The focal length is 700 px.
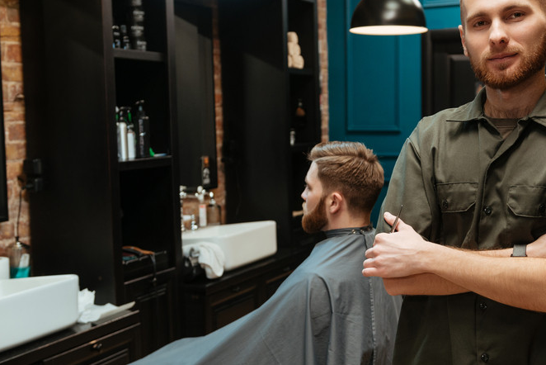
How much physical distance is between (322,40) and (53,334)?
3.90m

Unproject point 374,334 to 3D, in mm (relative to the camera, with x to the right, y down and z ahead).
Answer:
(323, 486, 2233)

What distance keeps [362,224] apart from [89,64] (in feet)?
4.61

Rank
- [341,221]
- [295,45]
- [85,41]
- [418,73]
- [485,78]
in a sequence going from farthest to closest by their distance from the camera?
1. [418,73]
2. [295,45]
3. [85,41]
4. [341,221]
5. [485,78]

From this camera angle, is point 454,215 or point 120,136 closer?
point 454,215

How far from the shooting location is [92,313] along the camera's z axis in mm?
2894

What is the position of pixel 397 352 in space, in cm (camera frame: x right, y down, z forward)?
(26, 36, 147)

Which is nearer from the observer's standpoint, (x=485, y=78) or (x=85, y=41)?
(x=485, y=78)

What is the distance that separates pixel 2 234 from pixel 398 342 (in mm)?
2227

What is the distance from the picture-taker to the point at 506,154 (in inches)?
54.1

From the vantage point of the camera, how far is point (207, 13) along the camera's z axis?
4527 mm

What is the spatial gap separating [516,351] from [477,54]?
581mm

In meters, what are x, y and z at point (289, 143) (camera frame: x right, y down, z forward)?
(0.11, -0.25, 4.56)

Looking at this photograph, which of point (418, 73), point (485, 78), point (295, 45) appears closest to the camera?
point (485, 78)

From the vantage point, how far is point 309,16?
489 cm

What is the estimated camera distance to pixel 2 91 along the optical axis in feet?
10.2

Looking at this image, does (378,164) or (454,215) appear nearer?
(454,215)

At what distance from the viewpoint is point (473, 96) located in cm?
551

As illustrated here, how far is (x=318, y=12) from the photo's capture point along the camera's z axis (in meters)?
5.90

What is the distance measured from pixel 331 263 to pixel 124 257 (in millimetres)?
1371

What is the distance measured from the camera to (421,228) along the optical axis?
145 centimetres

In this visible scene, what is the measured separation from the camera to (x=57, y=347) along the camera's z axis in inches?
103

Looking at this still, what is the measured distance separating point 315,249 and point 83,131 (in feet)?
4.12
